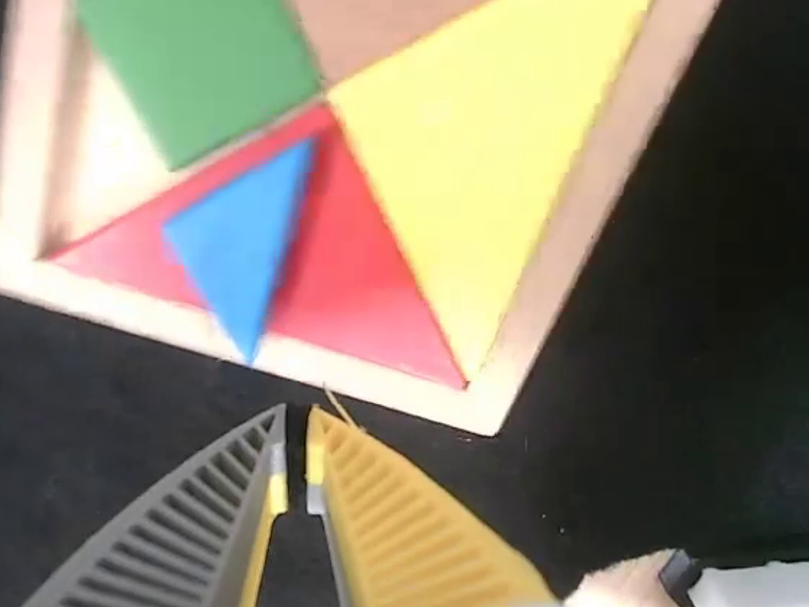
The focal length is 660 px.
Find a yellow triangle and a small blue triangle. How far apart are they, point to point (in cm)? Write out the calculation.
Yellow triangle: at (491, 161), depth: about 12.9 cm
Small blue triangle: at (238, 248), depth: about 13.0 cm
Gap across the image: about 5.3 cm
Depth gap = 13.0 - 12.9 = 0.1 cm
Distance = sqrt(gap across the image^2 + depth gap^2) = sqrt(5.3^2 + 0.1^2) = 5.3 cm
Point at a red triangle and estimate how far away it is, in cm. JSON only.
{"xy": [346, 297], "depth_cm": 14.1}
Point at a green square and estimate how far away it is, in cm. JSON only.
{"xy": [194, 61], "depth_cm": 12.5}
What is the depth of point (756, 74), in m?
0.129
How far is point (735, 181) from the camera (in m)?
0.137
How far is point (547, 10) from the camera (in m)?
0.119
